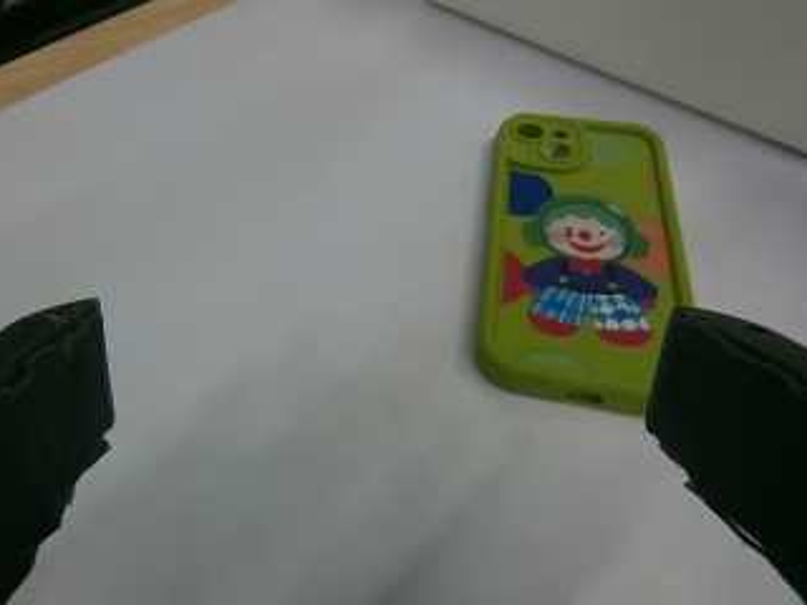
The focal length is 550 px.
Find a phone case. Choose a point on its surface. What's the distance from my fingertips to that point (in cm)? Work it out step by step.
Where the fingertips would meet: at (378, 335), depth ≈ 11.2 cm
Phone case: at (578, 260), depth ≈ 21.4 cm
Ahead = object depth - fingertip depth = 21.4 - 11.2 = 10.2 cm
Right of the fingertips ≈ 8.9 cm
Down from the fingertips ≈ -2.3 cm
Straight-line distance = √(ahead² + right² + down²) = √(10.2² + 8.9² + (-2.3)²) = 13.7 cm
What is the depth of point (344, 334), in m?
0.213
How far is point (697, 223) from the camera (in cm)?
23.6
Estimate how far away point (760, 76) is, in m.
0.246
